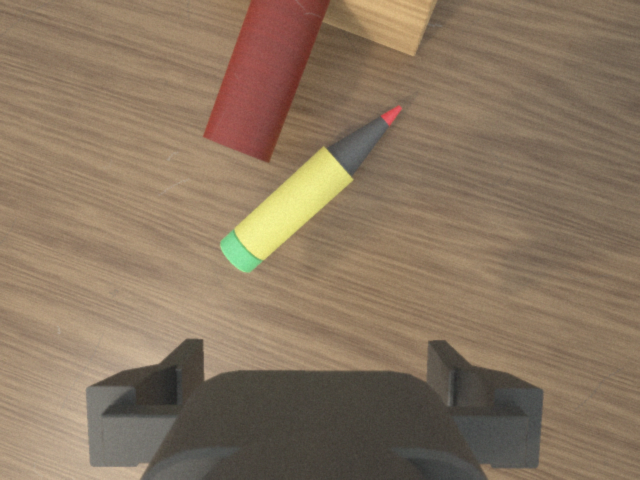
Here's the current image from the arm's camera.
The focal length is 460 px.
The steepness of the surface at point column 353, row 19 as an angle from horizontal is 90°.
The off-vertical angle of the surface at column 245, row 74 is 80°.
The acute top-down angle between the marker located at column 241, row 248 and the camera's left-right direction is 42°.
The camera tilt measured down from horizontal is 82°.
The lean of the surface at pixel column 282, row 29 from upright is 71°.
